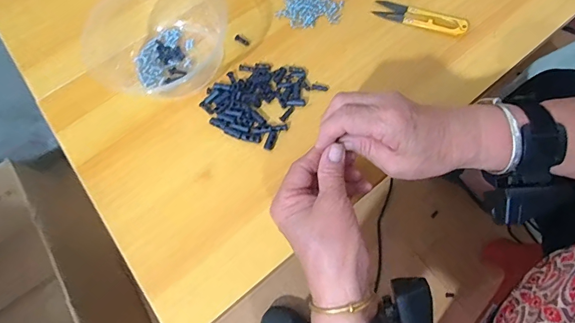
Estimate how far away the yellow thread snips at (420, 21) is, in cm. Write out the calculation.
Opposite edges: (374, 8), (467, 30)
True size ~ 10.6 cm
Size in pixels = sqrt((467 - 374)**2 + (30 - 8)**2) = 96 px
Focal length ~ 400 px
Depth = focal length * true size / size in pixels = 400 * 10.6 / 96 = 44.2 cm
